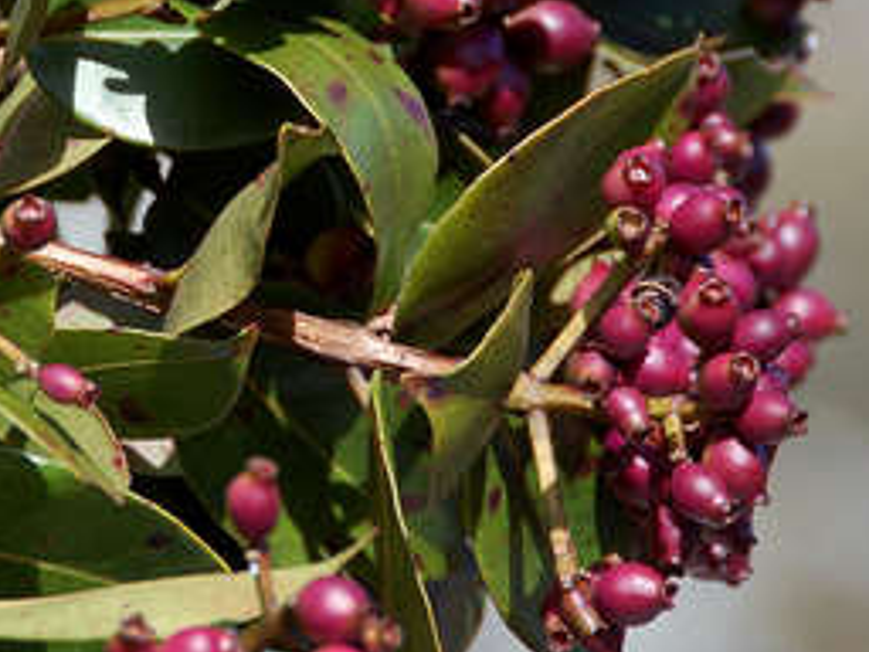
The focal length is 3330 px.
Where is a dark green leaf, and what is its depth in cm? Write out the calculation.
Location: (531, 205)
Edge pixels: (398, 331), (694, 52)
Size in pixels = sqrt((694 - 398)^2 + (331 - 52)^2) = 407 px
Physical size: about 5.4 cm
Depth = focal length * physical size / size in pixels = 3330 * 5.4 / 407 = 44.2 cm
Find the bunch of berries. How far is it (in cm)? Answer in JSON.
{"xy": [694, 354], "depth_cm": 44.3}
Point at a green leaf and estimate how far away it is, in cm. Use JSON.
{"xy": [127, 602], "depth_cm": 39.0}
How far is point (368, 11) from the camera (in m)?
0.462
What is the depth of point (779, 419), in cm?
44.0
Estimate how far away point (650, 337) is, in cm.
44.3
